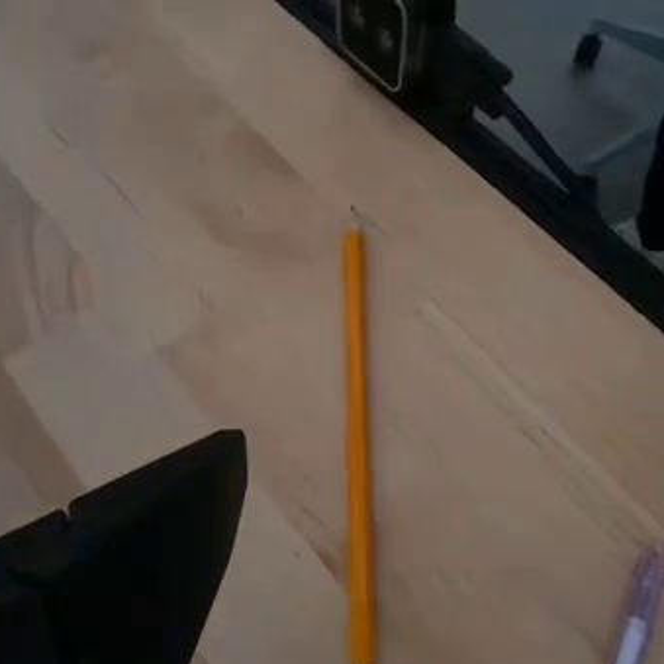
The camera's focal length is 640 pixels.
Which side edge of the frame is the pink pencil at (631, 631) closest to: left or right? Right.
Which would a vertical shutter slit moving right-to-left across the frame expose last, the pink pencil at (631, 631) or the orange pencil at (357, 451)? The orange pencil.
